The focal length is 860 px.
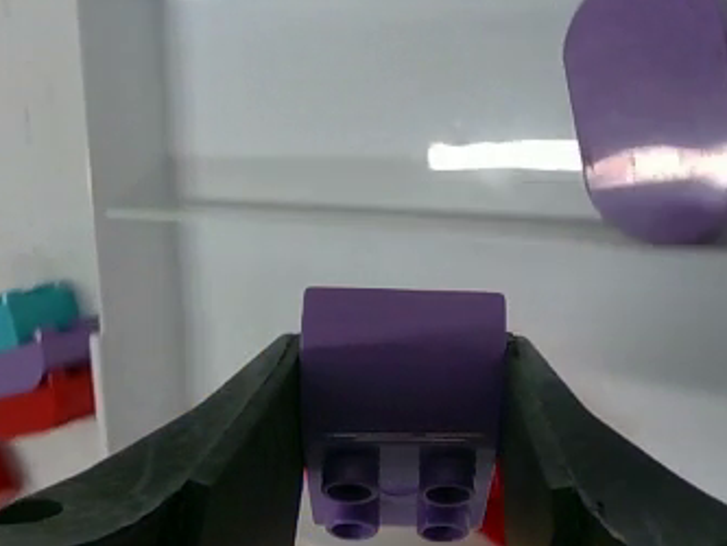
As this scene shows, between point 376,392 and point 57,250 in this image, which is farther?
point 57,250

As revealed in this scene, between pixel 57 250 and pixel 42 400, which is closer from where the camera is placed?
pixel 42 400

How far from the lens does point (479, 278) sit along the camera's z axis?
26.2cm

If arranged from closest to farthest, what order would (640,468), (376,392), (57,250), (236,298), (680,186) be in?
(640,468), (376,392), (680,186), (236,298), (57,250)

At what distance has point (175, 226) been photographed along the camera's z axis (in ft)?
1.108

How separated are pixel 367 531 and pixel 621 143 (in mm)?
105

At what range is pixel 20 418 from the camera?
1.234ft

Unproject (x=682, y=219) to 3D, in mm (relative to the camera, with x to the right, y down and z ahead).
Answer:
(73, -12, 190)

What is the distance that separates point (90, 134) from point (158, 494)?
0.810ft

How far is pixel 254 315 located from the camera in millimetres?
322

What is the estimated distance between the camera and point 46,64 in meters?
0.375

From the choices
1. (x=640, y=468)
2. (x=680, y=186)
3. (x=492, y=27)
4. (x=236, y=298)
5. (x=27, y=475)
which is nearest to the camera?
(x=640, y=468)

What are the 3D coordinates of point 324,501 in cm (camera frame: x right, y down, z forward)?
(-0.7, 4.0, 15.1)

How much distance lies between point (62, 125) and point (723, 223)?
0.940 feet

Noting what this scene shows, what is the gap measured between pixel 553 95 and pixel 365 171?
0.070m

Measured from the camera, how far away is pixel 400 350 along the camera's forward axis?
0.448 ft

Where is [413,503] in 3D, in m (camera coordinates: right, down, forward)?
(0.009, 0.041, 0.154)

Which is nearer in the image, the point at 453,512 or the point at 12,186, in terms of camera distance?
the point at 453,512

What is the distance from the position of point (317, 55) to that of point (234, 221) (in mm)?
71

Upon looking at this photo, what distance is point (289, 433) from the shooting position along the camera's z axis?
4.98 inches

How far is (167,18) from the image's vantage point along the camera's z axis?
1.051 ft

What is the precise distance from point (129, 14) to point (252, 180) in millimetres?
74

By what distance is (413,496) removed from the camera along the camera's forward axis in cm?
15.2
